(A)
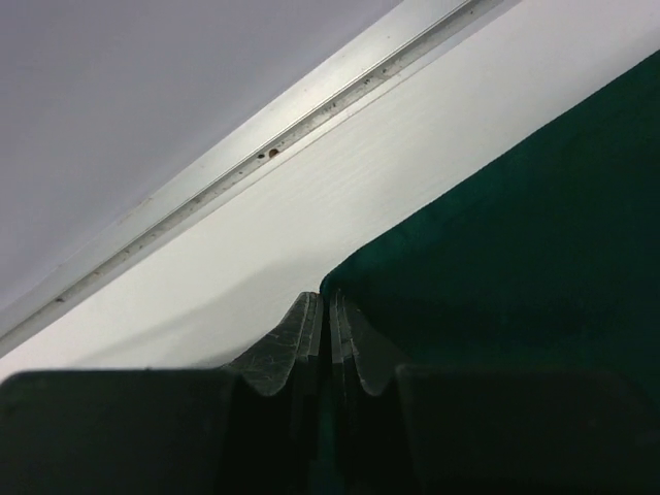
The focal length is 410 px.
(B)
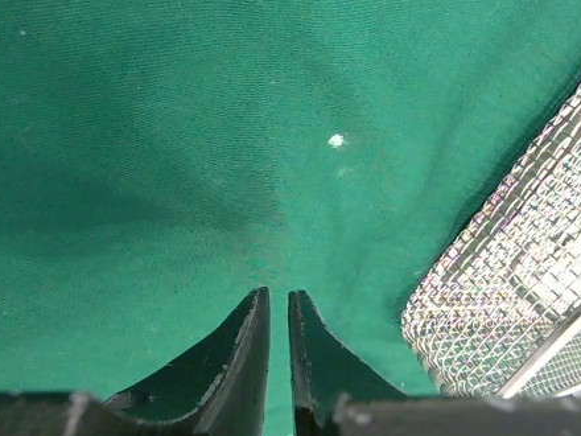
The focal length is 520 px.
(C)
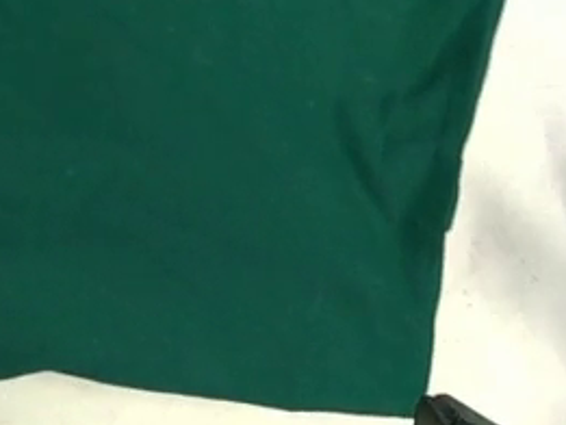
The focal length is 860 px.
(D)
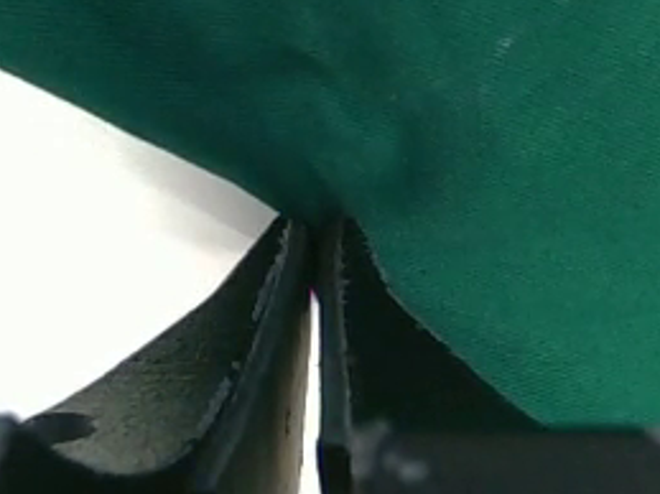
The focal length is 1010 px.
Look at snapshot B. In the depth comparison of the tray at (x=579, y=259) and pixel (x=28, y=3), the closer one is pixel (x=28, y=3).
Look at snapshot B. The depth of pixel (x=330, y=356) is 9.2 cm.
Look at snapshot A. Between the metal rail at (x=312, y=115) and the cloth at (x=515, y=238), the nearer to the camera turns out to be the cloth.
